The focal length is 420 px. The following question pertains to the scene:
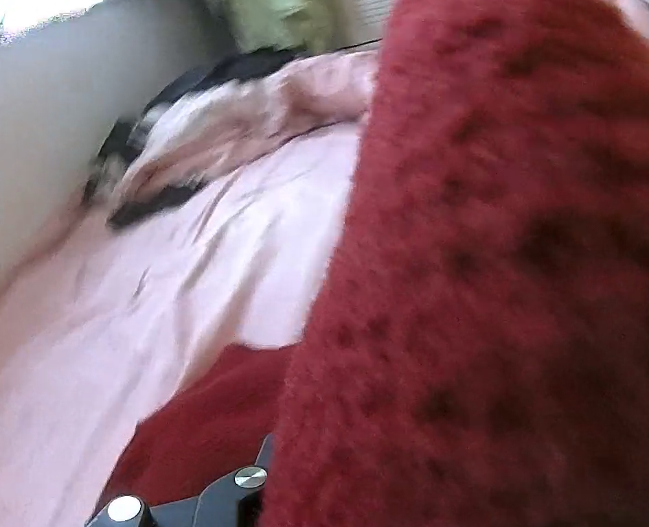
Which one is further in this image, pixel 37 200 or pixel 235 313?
pixel 37 200

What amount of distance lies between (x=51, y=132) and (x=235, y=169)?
0.529 metres

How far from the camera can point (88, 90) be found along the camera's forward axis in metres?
0.987

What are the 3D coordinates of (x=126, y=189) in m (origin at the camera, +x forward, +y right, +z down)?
(0.859, -0.443, -0.169)

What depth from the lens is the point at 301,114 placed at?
906 mm

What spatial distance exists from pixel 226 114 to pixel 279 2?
0.564 m

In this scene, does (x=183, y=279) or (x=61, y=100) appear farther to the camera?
(x=61, y=100)

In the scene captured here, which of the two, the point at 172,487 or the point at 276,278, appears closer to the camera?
the point at 172,487

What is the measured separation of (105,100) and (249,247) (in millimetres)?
863

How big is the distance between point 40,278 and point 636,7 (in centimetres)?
121.6

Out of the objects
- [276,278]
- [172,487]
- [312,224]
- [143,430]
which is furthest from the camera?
[312,224]

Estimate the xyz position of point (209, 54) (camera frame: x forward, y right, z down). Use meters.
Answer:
(1.499, -0.475, -0.832)

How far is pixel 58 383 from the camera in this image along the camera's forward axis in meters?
0.446

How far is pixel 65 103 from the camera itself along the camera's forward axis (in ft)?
3.006

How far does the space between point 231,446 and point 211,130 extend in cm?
76.7

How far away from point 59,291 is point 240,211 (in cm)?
37.3

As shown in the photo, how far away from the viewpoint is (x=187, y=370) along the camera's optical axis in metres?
0.382

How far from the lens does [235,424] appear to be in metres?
0.283

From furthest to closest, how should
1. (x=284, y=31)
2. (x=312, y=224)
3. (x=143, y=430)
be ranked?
(x=284, y=31) > (x=312, y=224) > (x=143, y=430)

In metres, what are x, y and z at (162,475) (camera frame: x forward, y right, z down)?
(0.257, -0.119, 0.146)

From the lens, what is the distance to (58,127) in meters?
0.895

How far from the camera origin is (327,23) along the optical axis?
4.278 feet

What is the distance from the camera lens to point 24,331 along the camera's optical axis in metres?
0.577
